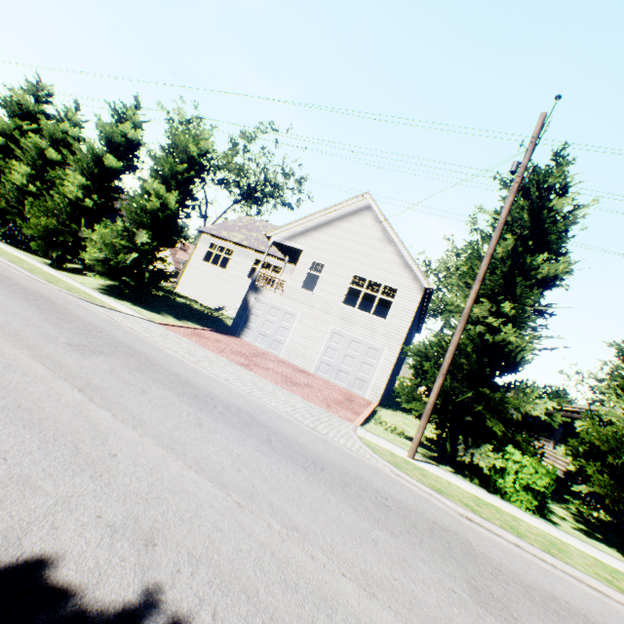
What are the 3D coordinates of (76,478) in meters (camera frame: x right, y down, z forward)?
(-2.18, 1.54, 2.89)

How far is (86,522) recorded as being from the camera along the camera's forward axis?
2.48 metres

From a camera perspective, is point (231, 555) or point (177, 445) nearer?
point (231, 555)

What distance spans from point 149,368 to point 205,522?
4979mm

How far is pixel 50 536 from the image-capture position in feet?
7.33

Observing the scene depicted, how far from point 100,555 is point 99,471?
105 cm

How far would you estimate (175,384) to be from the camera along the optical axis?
22.3 feet

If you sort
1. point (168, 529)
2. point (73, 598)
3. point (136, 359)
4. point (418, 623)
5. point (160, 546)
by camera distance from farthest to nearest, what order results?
point (136, 359) → point (418, 623) → point (168, 529) → point (160, 546) → point (73, 598)

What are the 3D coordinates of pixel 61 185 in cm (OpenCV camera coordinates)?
(-1475, -745, 1841)

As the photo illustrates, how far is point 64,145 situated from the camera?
2158cm

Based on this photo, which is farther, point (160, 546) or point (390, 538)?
point (390, 538)

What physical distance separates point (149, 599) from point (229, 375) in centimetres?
789

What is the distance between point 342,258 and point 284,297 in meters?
4.32

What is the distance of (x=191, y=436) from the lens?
15.5ft

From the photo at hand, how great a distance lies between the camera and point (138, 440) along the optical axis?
398 cm

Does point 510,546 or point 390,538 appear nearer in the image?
point 390,538

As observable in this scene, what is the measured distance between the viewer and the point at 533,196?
37.6 ft

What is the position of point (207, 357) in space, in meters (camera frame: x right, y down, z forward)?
(-3.76, 1.63, 11.19)

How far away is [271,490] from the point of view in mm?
4156

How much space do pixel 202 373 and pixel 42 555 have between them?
676cm

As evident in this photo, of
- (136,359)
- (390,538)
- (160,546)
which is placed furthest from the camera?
(136,359)

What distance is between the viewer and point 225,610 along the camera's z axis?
88.8 inches

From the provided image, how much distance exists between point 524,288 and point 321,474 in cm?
978
